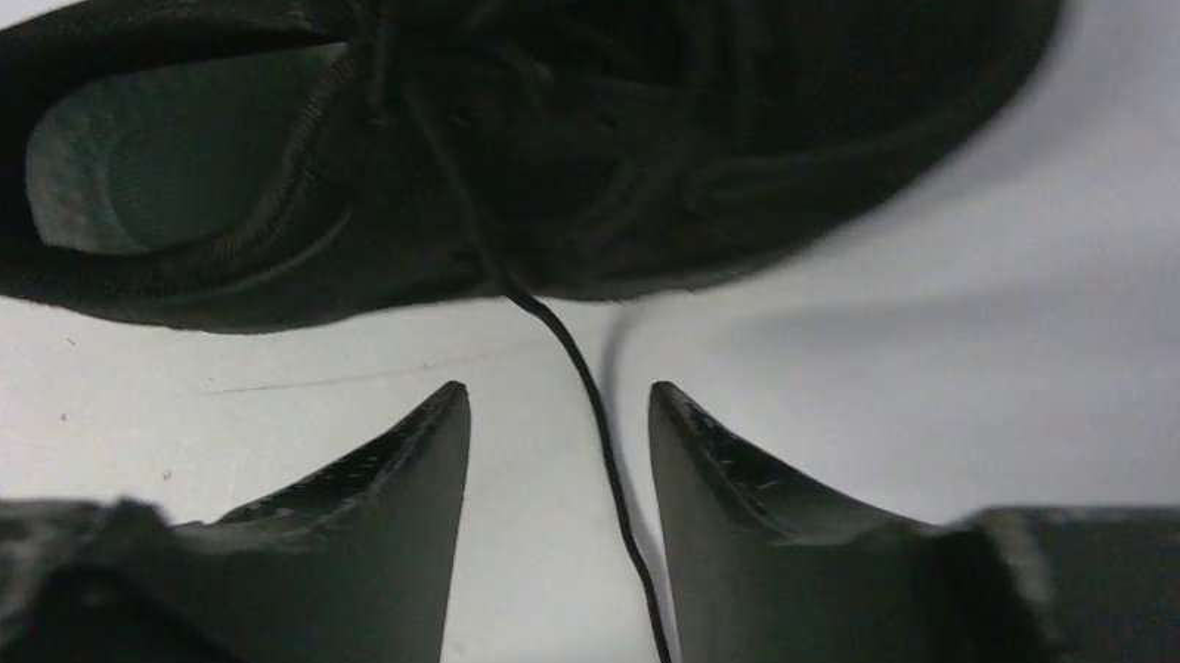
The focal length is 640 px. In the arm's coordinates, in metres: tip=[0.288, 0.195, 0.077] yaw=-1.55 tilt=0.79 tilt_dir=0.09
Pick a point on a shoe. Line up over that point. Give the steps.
Shoe: at (525, 179)
Where the gripper would land: (572, 351)
Offset right in the picture ≈ -0.004 m
Offset up in the picture ≈ 0.048 m
Picture right, in the arm's axes = (cos(yaw), sin(yaw)) = (cos(-1.55), sin(-1.55)) = (0.021, -1.000)
Picture up, in the arm's axes = (-sin(yaw), cos(yaw)) = (1.000, 0.021)
Move = offset right × picture right + offset up × picture up = -0.004 × (0.021, -1.000) + 0.048 × (1.000, 0.021) = (0.048, 0.005) m
Goal = tip + move = (0.288, 0.195) + (0.048, 0.005) = (0.336, 0.200) m
Distance to move = √(0.048² + 0.005²) = 0.048 m
Already lined up (within 0.02 m)? 0.048 ≥ 0.02, so no
